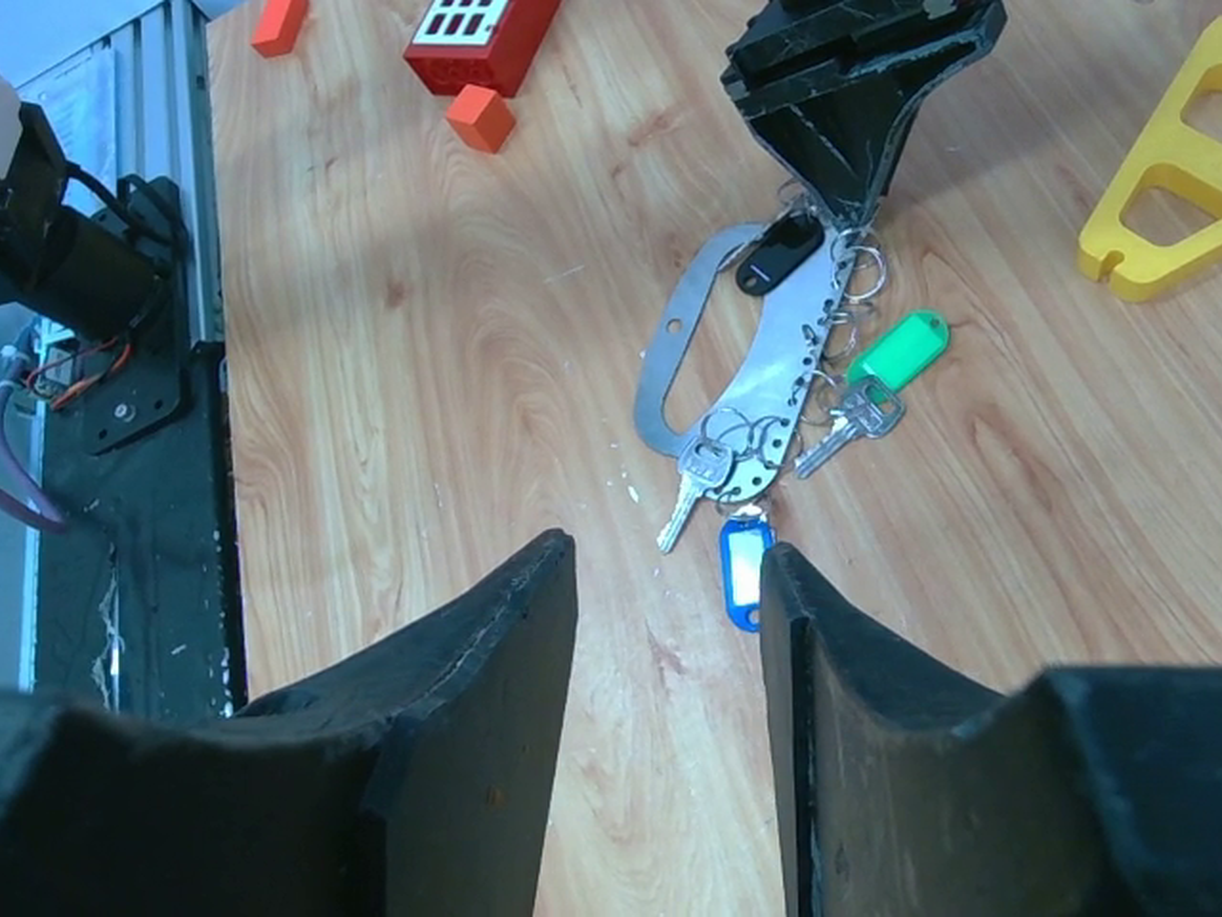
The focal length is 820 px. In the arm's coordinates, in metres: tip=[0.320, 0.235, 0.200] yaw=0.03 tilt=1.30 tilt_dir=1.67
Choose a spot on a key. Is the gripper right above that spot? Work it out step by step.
Key: at (865, 411)
Going straight down, the gripper lands at: (812, 689)
Offset right in the image ≈ 0.030 m
Offset up in the image ≈ 0.111 m
Image right, in the arm's axes = (cos(yaw), sin(yaw)) = (cos(0.03), sin(0.03)) = (1.000, 0.030)
Image up, in the arm's axes = (-sin(yaw), cos(yaw)) = (-0.030, 1.000)
Move = offset right * image right + offset up * image up = 0.030 * (1.000, 0.030) + 0.111 * (-0.030, 1.000) = (0.027, 0.112) m
New position = tip + move = (0.320, 0.235) + (0.027, 0.112) = (0.347, 0.347) m
Distance to move = sqrt(0.027^2 + 0.112^2) = 0.115 m
Lined up (within 0.02 m)? 0.115 >= 0.02, so no
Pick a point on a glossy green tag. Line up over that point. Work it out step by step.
Glossy green tag: at (911, 344)
Going straight down, the gripper lands at: (812, 689)
Offset right in the image ≈ 0.052 m
Offset up in the image ≈ 0.137 m
Image right, in the arm's axes = (cos(yaw), sin(yaw)) = (cos(0.03), sin(0.03)) = (1.000, 0.030)
Image up, in the arm's axes = (-sin(yaw), cos(yaw)) = (-0.030, 1.000)
Move = offset right * image right + offset up * image up = 0.052 * (1.000, 0.030) + 0.137 * (-0.030, 1.000) = (0.048, 0.139) m
New position = tip + move = (0.320, 0.235) + (0.048, 0.139) = (0.368, 0.374) m
Distance to move = sqrt(0.048^2 + 0.139^2) = 0.147 m
Lined up before moving (within 0.02 m)? 0.147 >= 0.02, so no
